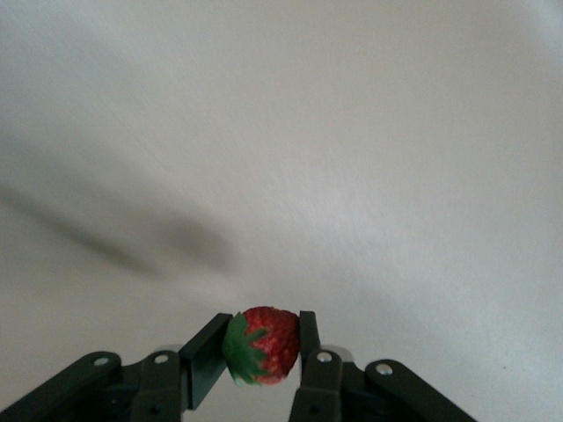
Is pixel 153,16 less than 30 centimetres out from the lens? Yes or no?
Yes.
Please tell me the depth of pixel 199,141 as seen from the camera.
About 20.4 centimetres.
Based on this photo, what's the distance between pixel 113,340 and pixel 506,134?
About 31.4 centimetres.
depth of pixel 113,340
About 21.4 centimetres.
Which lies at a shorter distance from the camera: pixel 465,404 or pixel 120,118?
Pixel 120,118.
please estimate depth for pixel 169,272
About 21.5 centimetres.
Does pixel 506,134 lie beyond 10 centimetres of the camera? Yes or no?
Yes.
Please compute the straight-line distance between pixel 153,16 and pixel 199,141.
About 7.1 centimetres.
